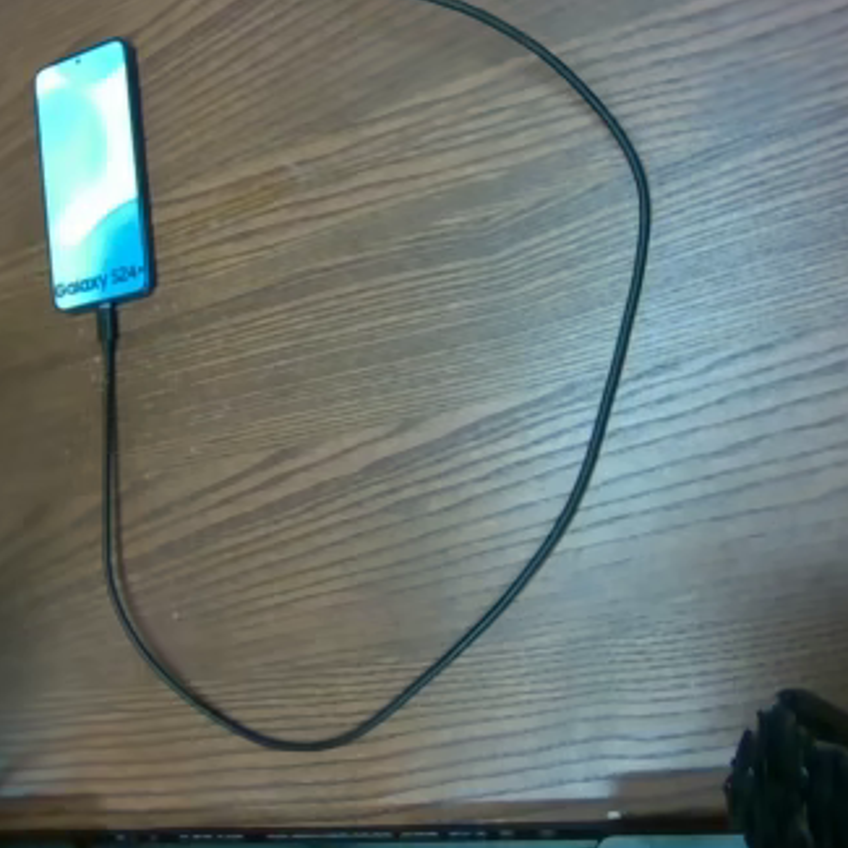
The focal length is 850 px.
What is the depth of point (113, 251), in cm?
50.9
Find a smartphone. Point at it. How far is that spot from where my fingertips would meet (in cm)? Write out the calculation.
Where the fingertips would meet: pixel (348, 730), depth ≈ 9.5 cm
Smartphone: pixel (92, 165), depth ≈ 51.7 cm
Ahead = object depth − fingertip depth = 51.7 − 9.5 = 42.2 cm
Right of the fingertips ≈ -15.7 cm
Down from the fingertips ≈ -19.0 cm
Straight-line distance = √(ahead² + right² + down²) = √(42.2² + (-15.7)² + (-19.0)²) = 48.9 cm
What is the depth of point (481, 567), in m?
0.423
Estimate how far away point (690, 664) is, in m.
0.383
